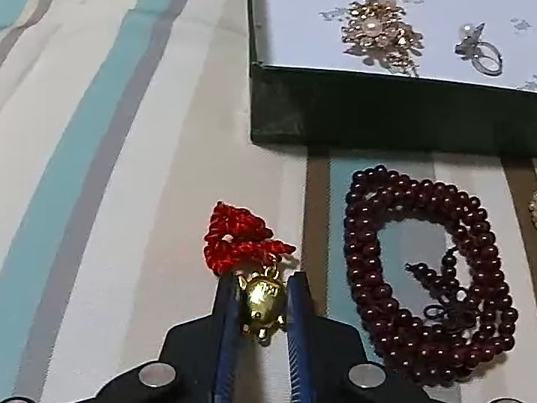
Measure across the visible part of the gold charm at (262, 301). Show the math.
Physical span ≈ 2.1 cm
Edges: (260, 271), (266, 344)
Span in pixels = √((266 - 260)² + (344 - 271)²) = 73 px
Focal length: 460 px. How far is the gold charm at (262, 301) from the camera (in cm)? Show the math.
Distance from the camera = focal length · physical span / span in pixels = 460 · 2.1 / 73 = 13.2 cm
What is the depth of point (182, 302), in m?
0.126
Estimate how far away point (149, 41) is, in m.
0.202
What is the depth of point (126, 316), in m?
0.122
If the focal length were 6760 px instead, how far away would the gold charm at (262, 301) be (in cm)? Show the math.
Distance from the camera = focal length · physical span / span in pixels = 6760 · 2.1 / 73 = 194.5 cm
